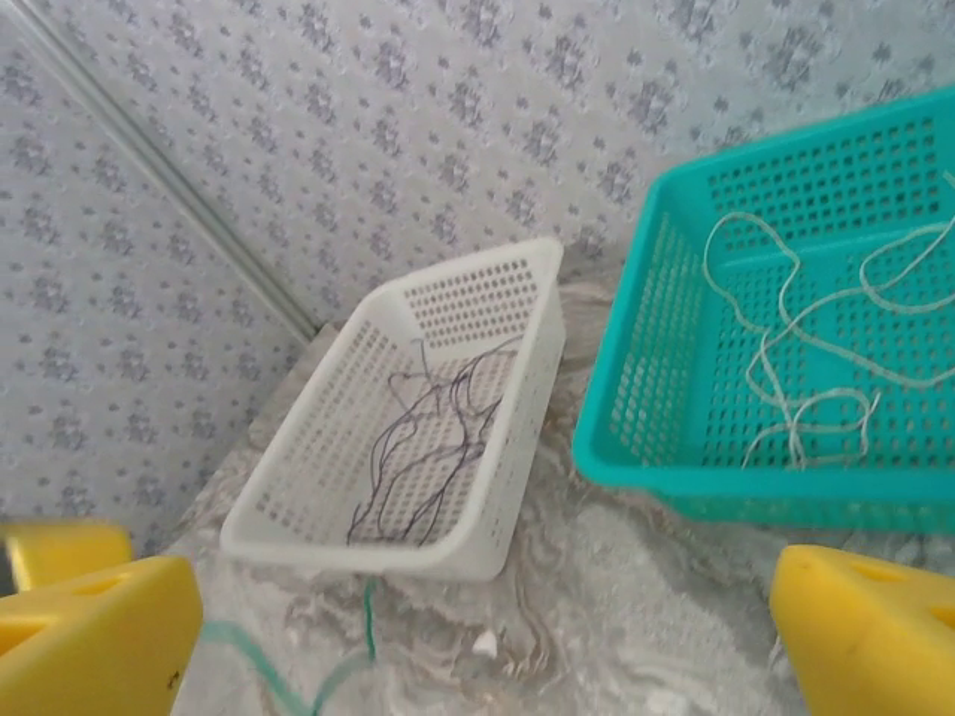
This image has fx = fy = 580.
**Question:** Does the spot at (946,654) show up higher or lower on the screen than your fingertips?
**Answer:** lower

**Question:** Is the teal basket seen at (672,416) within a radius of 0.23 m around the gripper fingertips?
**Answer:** no

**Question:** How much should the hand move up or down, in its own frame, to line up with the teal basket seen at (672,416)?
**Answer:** 0.157 m down

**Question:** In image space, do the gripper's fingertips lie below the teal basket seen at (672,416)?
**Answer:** yes

